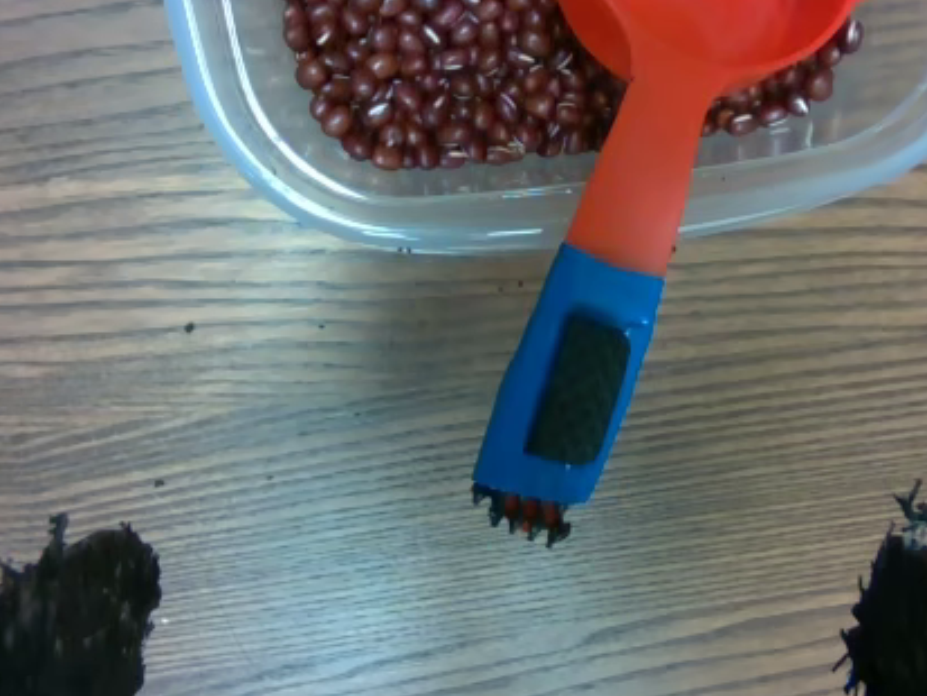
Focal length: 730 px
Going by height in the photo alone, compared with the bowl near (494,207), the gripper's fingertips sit lower.
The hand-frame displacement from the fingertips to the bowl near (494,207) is 0.5 cm to the left, 2.9 cm up and 6.6 cm forward.
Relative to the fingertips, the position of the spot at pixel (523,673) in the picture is lower.
